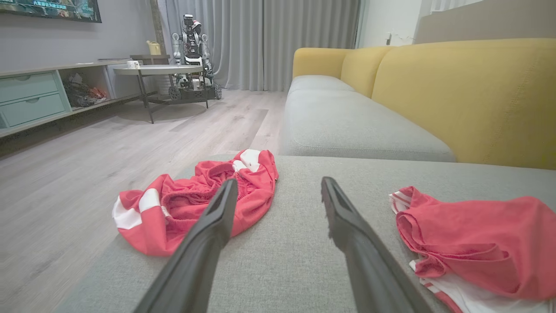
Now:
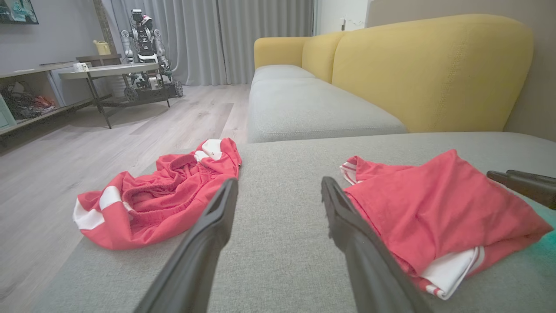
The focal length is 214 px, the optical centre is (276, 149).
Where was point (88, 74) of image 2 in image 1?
[139, 71]
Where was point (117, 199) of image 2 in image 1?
[156, 203]
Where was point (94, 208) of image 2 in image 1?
[133, 208]
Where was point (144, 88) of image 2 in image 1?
[187, 88]
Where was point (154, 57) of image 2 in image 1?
[199, 60]
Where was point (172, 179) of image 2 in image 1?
[209, 187]
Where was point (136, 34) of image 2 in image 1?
[185, 37]
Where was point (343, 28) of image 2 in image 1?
[388, 42]
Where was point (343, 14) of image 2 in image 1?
[390, 29]
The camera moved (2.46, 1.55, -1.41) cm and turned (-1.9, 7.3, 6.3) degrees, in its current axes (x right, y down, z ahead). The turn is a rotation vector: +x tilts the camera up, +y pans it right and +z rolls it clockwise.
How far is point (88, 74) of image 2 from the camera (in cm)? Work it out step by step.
Match in image 1: (139, 71)
Lens distortion: too large to triangulate
Depth by eye: about 155.5 cm
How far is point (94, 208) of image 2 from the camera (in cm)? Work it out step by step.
Match in image 1: (133, 208)
Lens distortion: too large to triangulate
Depth by eye: about 30.8 cm
